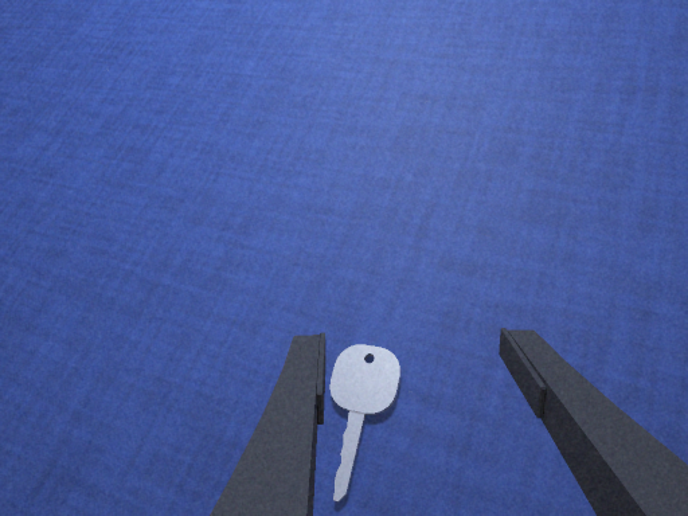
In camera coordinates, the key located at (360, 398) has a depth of 19.8 cm.
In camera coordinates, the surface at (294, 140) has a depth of 27.8 cm.
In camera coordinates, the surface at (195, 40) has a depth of 34.4 cm.
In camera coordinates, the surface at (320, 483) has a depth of 18.9 cm.
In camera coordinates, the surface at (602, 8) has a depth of 27.5 cm.
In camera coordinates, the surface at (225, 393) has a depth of 21.5 cm.
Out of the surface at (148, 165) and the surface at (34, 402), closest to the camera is the surface at (34, 402).
